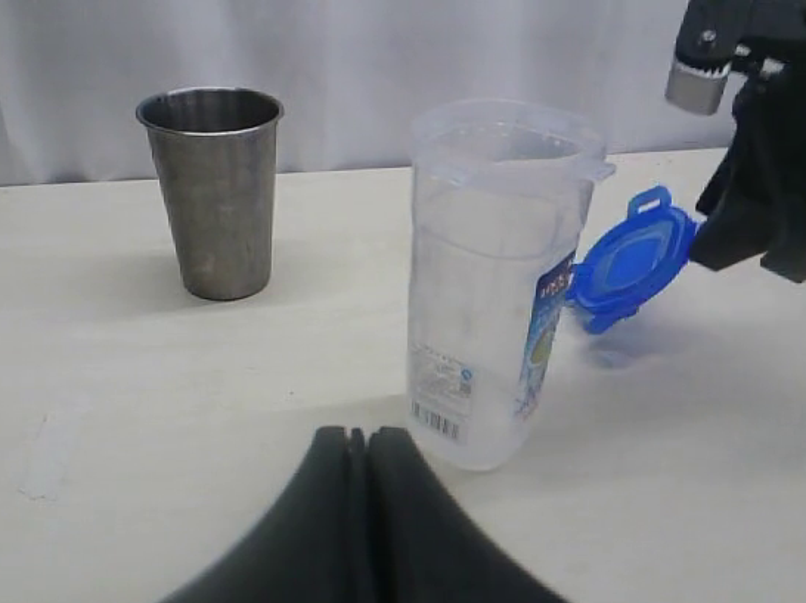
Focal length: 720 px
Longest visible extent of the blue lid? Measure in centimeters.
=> In real life, the blue lid is about 9.2 cm long.
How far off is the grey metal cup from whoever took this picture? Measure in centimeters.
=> Measured from the camera, the grey metal cup is 41.4 cm away.
